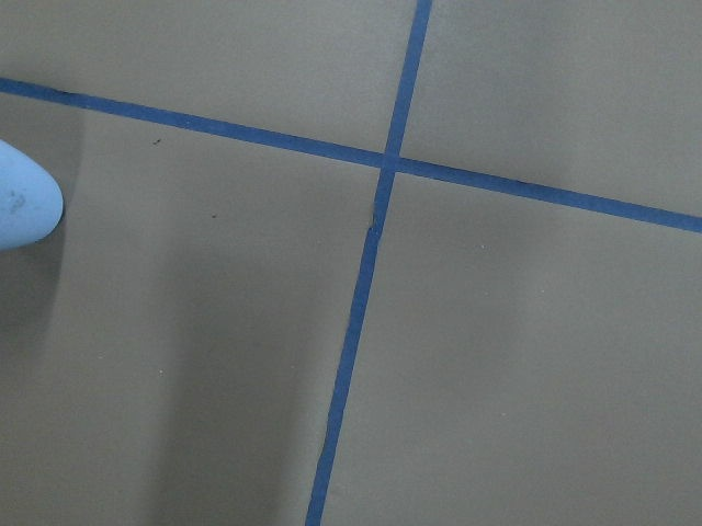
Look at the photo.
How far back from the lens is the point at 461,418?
34.2cm

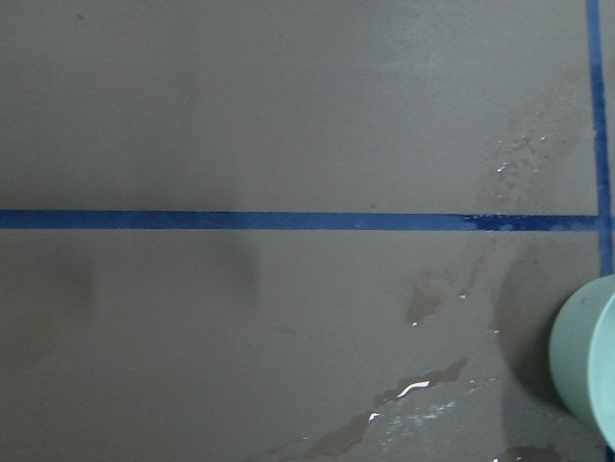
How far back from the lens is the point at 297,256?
25.3cm

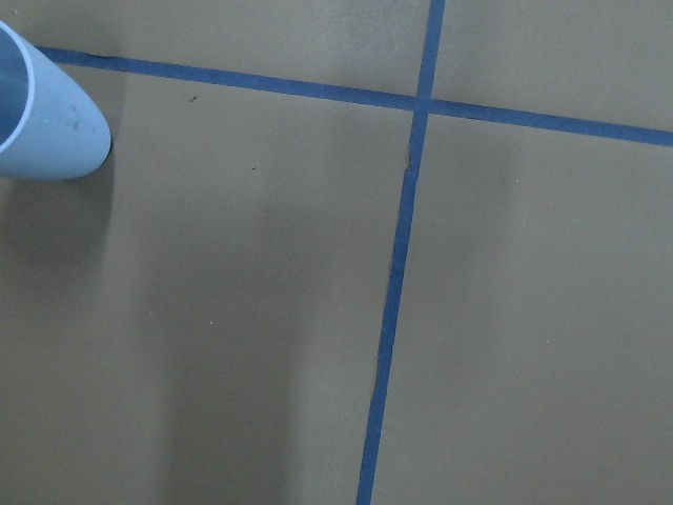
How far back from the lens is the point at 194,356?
34.3cm

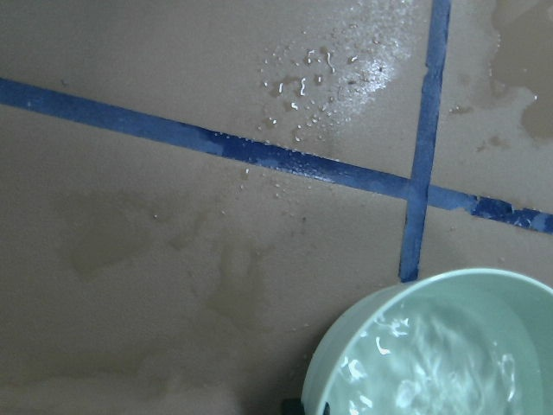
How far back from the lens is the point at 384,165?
18.1cm

